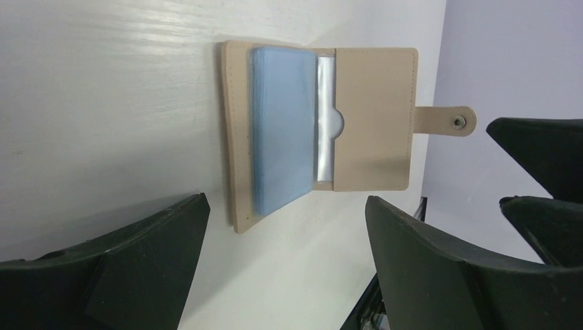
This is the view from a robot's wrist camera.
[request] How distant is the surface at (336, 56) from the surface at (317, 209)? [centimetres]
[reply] About 13.0cm.
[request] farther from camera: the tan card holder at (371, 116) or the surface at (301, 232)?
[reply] The surface at (301, 232).
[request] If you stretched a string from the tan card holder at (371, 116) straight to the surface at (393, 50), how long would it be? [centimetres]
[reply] About 4.6cm.
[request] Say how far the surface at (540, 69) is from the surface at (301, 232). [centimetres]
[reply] About 55.4cm.
